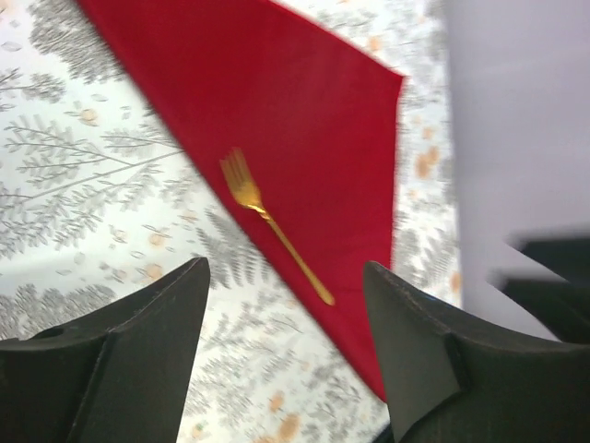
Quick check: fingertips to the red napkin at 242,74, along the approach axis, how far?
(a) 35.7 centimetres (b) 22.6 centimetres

b

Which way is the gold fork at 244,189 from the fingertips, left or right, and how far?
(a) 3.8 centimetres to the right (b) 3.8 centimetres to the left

b

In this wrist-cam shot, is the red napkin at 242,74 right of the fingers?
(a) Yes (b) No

b

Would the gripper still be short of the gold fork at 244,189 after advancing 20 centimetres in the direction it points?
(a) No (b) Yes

a

